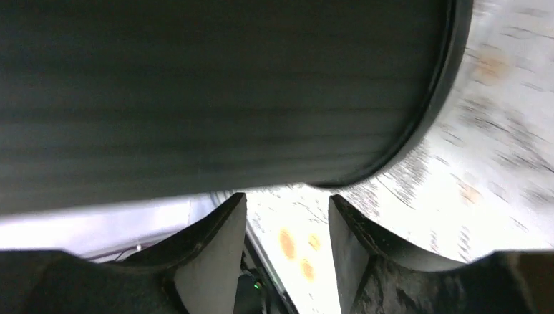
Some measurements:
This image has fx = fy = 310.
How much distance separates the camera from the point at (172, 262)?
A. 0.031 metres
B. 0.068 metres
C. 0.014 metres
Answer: B
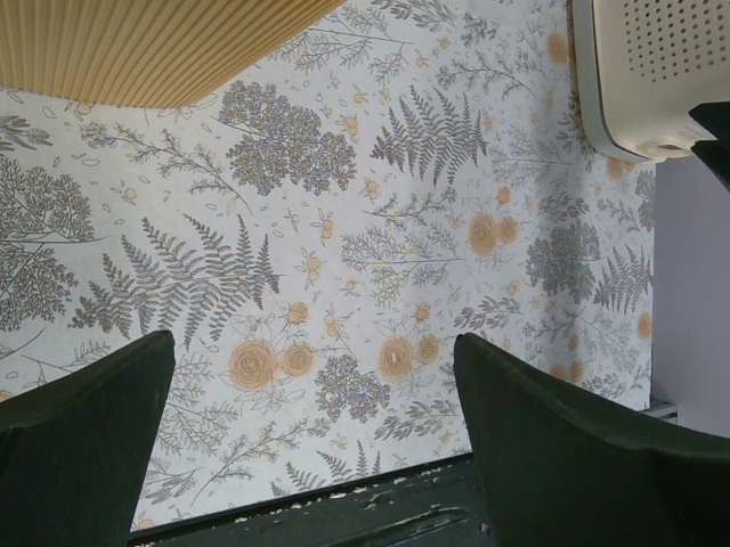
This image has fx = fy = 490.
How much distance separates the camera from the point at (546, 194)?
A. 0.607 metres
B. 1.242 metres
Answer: A
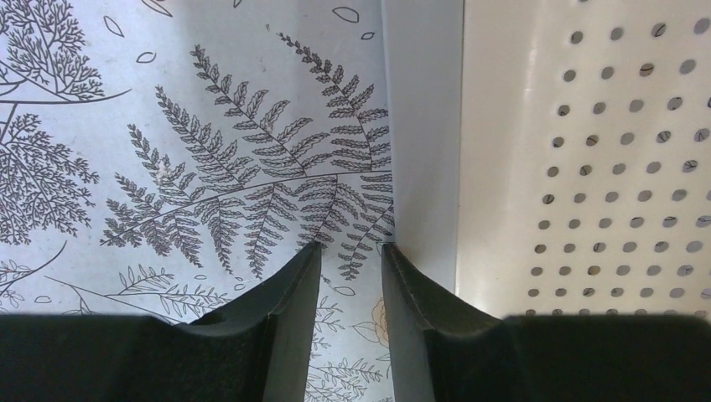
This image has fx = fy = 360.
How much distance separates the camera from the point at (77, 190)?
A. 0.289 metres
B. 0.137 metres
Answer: B
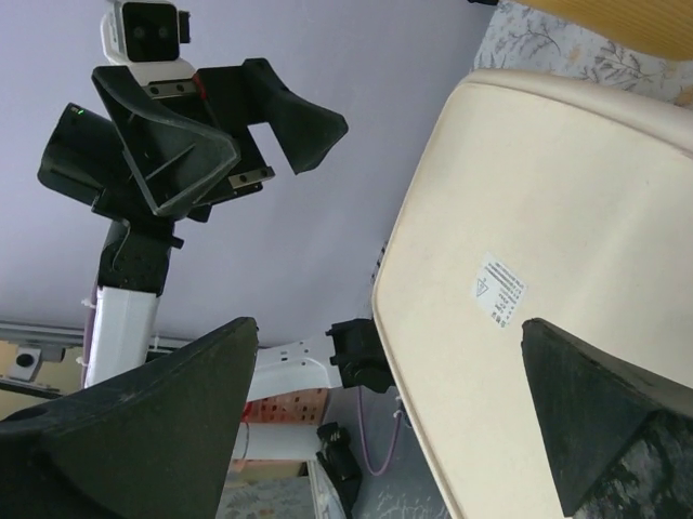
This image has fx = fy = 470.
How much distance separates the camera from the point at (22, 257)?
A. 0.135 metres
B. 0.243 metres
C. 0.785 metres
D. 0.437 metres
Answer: C
